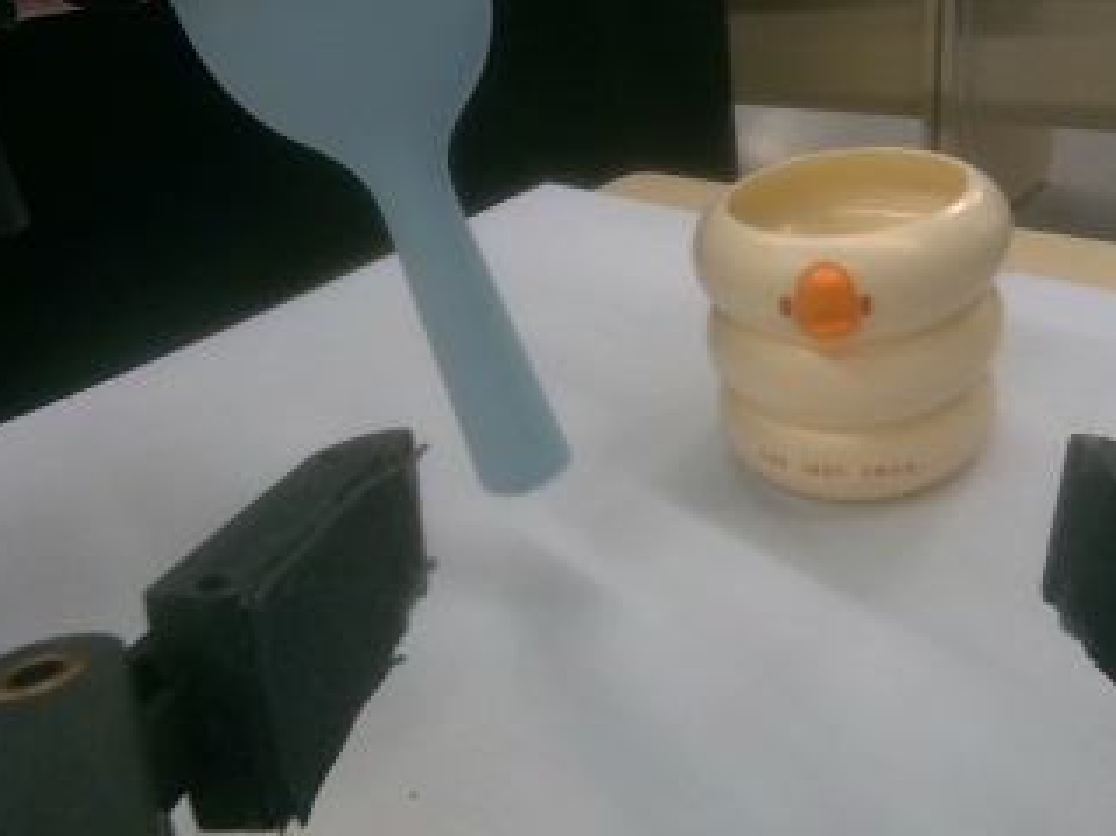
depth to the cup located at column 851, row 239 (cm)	21.8
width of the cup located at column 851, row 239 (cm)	9.5
